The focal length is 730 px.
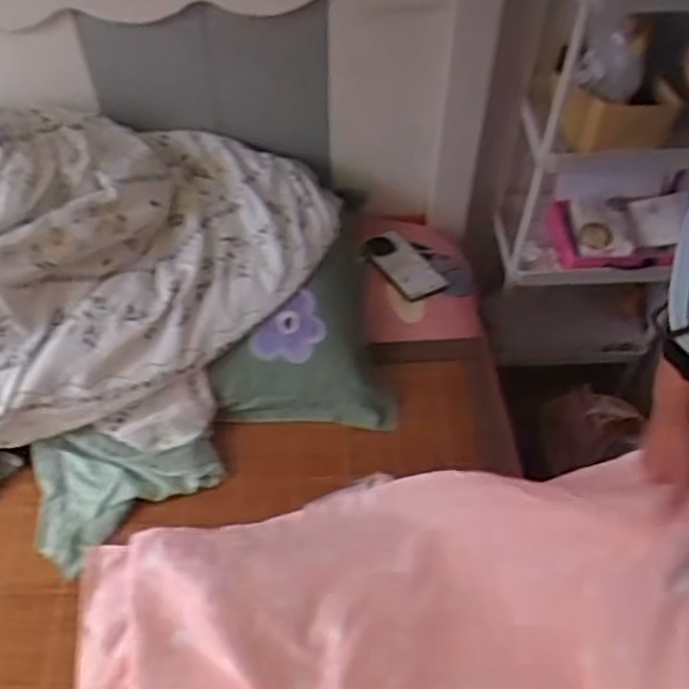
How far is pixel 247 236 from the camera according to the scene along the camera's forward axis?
1029mm

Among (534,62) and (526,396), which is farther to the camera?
(526,396)

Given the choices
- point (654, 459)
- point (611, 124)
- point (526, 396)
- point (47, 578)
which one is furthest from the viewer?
point (526, 396)

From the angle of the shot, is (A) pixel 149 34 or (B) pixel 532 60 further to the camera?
(B) pixel 532 60

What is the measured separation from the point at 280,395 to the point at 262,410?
3.7cm

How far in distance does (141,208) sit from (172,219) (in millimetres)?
50

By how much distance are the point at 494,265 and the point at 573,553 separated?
2.151 ft

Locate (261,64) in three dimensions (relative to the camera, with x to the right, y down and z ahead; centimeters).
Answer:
(-11.8, -40.1, 104.2)

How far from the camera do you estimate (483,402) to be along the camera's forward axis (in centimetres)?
104.8

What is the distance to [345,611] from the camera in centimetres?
84.9

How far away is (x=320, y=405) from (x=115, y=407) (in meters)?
0.271

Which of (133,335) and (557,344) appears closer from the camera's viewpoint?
(133,335)

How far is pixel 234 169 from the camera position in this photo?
106.0cm

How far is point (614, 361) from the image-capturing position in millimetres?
1391

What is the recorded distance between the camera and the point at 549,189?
1255mm

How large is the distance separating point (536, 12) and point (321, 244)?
435 millimetres

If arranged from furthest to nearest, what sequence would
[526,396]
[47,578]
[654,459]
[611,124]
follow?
[526,396] > [611,124] > [47,578] > [654,459]

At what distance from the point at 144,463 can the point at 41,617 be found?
0.696 ft

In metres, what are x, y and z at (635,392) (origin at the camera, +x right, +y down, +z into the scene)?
(0.559, 0.092, 1.402)

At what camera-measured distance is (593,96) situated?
3.376 feet

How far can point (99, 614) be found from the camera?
0.857 m

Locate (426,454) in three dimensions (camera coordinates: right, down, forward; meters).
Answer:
(0.112, 0.152, 1.006)

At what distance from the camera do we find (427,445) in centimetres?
101.3
